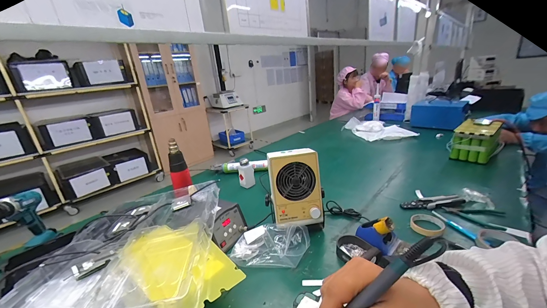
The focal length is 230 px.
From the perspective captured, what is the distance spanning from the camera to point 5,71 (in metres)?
1.732

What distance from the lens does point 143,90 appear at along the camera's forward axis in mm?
2347

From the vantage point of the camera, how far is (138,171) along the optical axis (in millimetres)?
2453

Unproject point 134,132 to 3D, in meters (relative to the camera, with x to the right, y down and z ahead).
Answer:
(-1.452, -0.220, 2.418)

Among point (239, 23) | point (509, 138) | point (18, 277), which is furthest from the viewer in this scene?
point (509, 138)

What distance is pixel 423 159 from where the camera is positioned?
1.092 m

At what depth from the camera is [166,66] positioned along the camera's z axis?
2443 millimetres

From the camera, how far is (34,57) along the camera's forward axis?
1.938 metres

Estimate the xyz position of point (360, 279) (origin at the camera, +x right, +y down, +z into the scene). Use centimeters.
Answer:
(8.8, 12.8, 23.6)

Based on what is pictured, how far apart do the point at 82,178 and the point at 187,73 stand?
1478 mm

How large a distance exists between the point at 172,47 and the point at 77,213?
187.4 cm

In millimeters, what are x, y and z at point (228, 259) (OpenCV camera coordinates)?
(-100, 234, 513)

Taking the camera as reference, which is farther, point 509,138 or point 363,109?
point 363,109

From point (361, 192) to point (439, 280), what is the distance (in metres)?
0.654

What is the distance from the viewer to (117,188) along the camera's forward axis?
7.717 feet

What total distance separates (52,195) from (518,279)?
2877 millimetres

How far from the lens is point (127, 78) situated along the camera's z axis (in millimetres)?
2186

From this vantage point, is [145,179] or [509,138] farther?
[145,179]

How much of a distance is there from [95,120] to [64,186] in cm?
65.8

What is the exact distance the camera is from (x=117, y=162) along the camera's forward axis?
2.299 m

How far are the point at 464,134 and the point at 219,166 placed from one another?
113.4cm

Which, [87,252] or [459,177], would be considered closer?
[87,252]

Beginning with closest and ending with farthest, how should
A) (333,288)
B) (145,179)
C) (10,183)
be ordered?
(333,288) → (10,183) → (145,179)
